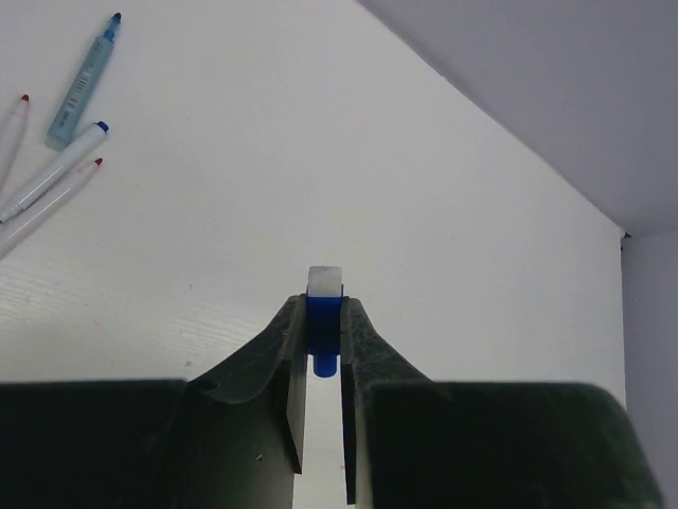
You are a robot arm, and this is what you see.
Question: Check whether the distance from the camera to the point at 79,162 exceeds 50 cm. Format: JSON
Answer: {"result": false}

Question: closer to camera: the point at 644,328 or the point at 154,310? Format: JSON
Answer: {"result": "point at 154,310"}

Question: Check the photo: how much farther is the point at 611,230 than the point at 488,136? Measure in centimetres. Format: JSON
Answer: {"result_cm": 19.8}

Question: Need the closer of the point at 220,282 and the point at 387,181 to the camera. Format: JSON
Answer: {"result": "point at 220,282"}

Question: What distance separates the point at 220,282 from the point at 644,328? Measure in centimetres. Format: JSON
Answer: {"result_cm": 76.3}

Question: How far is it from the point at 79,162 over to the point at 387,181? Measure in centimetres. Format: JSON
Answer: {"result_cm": 25.8}

